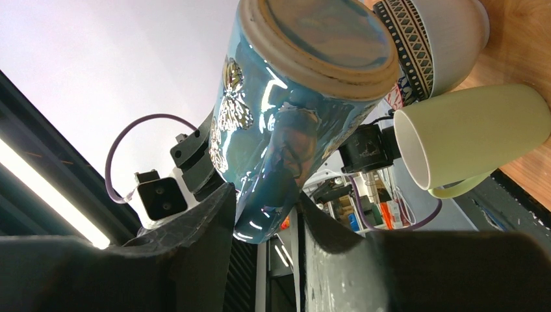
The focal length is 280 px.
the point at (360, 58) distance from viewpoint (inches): 4.9
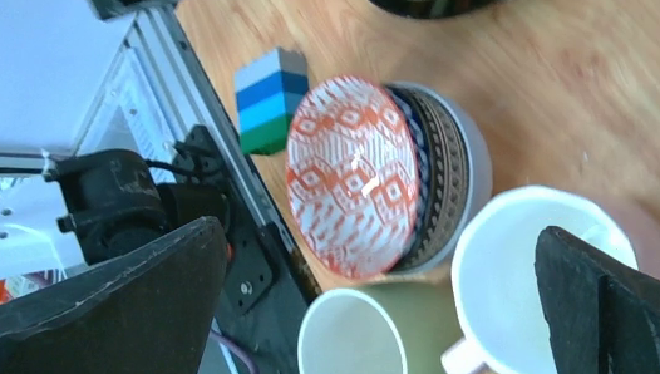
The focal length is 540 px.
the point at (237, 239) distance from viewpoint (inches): 20.9
